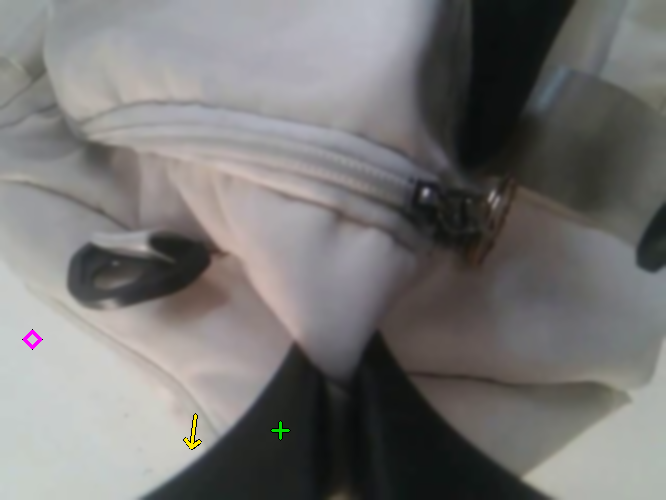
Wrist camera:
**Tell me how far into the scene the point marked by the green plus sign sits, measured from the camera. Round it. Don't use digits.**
eight centimetres

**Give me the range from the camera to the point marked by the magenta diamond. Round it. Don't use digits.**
forty-one centimetres

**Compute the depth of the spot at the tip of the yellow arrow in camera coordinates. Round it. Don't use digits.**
thirty-six centimetres

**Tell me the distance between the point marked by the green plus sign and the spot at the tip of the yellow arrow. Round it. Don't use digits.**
thirty-two centimetres

